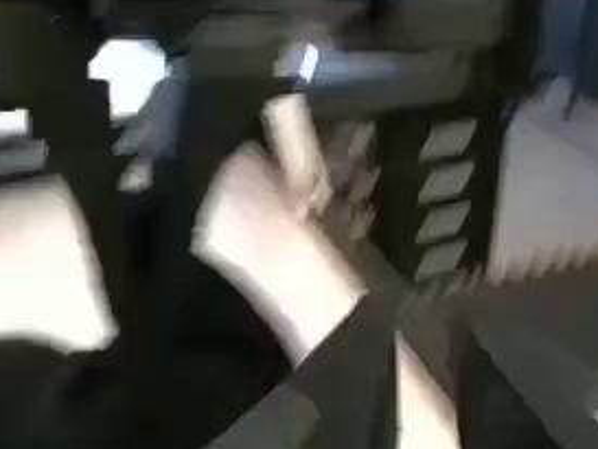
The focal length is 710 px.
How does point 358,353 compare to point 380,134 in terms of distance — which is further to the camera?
point 380,134

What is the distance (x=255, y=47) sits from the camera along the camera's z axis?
16.7 cm

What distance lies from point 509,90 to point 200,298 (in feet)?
1.591

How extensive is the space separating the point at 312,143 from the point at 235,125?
36.3 cm

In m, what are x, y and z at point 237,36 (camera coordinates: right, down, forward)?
(-0.014, -0.044, 0.166)

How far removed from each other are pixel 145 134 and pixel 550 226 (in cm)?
175.3

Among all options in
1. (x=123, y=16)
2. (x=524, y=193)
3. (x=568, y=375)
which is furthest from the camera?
(x=524, y=193)

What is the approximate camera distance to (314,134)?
0.542 metres

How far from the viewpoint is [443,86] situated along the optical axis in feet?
1.890

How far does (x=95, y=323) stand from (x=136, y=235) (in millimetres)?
225

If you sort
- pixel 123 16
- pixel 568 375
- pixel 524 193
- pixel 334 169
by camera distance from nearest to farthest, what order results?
pixel 568 375
pixel 123 16
pixel 334 169
pixel 524 193

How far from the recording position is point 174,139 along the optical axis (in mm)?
170

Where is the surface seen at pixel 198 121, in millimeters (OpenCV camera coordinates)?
(-24, -25, 170)

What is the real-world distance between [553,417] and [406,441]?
9.68 inches

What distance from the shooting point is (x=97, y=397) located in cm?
17.8

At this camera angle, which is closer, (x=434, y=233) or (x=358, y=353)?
(x=358, y=353)

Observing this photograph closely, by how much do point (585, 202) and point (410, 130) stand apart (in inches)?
58.56

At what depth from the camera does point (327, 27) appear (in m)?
0.182

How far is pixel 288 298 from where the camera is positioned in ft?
1.291

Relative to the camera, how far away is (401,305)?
376 mm

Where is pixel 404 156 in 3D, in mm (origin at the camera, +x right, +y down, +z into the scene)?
(88, -56, 582)

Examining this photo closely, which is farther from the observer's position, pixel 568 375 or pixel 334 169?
pixel 334 169

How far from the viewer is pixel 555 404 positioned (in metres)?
0.068
